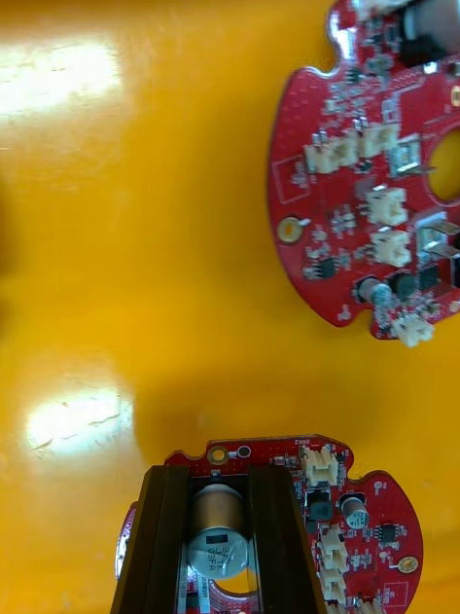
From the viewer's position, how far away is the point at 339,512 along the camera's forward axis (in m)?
0.110

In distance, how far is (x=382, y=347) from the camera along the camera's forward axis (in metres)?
0.132

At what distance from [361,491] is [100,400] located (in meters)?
0.083

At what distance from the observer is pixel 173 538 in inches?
3.15

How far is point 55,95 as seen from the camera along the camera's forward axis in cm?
8.5

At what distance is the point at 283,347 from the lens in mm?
125

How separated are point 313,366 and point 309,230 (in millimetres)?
54

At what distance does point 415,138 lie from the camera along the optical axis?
93 millimetres

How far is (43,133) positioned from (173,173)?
32mm

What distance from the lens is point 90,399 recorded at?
122mm

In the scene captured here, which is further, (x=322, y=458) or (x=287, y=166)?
(x=322, y=458)

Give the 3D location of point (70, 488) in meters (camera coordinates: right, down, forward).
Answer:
(-0.058, 0.066, 0.138)

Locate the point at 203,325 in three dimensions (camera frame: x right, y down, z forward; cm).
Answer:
(-0.8, 0.6, 11.7)

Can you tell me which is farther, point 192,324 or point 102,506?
point 102,506

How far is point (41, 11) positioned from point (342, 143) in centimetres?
7.1

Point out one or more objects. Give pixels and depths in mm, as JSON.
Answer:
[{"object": "silver cylinder", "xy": [217, 540], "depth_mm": 89}]

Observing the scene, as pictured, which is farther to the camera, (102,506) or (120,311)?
(102,506)

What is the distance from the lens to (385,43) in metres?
0.082
